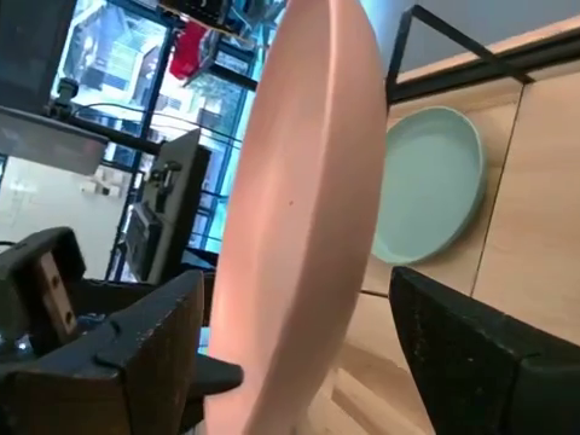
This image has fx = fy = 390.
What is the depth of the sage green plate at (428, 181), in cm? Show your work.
True span ≈ 17.6 cm
Opposite edges: (423, 260), (443, 107)
Span in the image = sqrt((443 - 423)^2 + (260 - 107)^2) = 154 px
Depth = focal length * true span / span in the image = 390 * 17.6 / 154 = 44.6 cm
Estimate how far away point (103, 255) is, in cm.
320.1
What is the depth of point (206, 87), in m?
3.466
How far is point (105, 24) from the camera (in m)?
3.247
